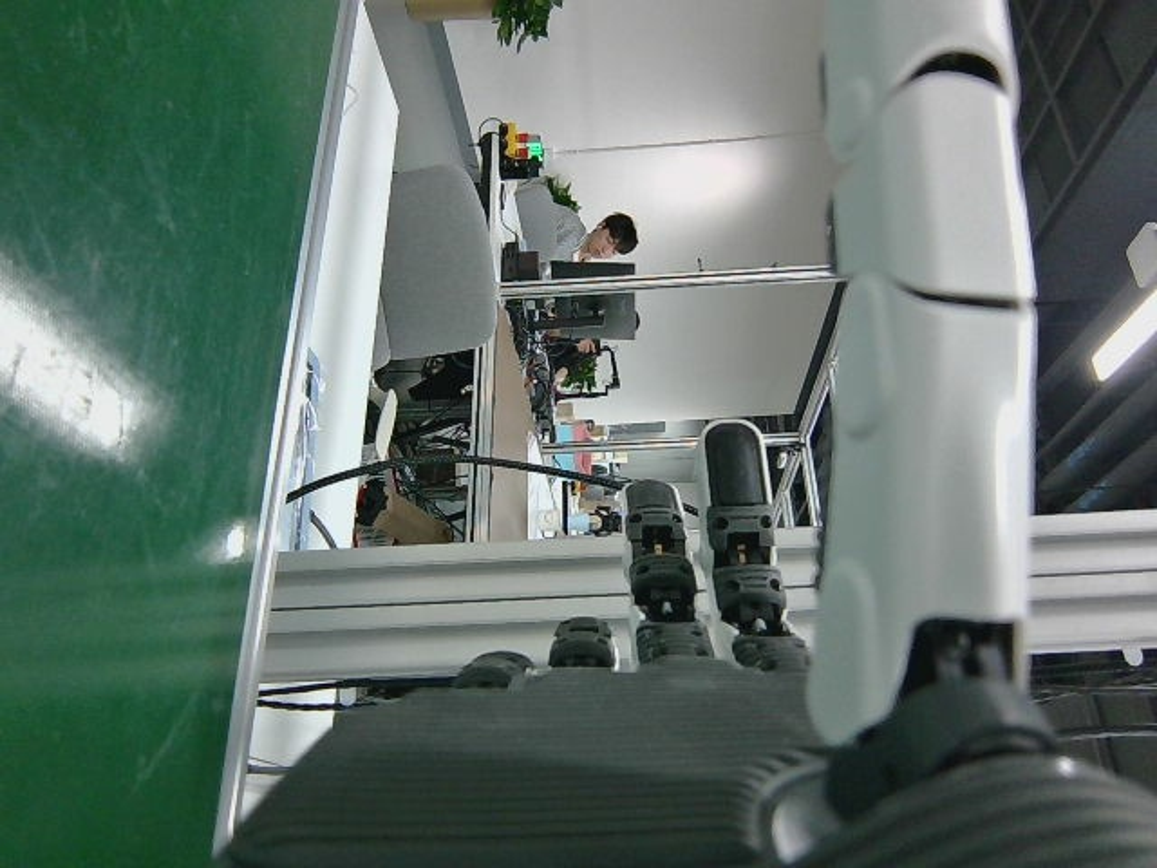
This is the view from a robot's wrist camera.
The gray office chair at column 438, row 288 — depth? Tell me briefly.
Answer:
Estimated at 1807 millimeters.
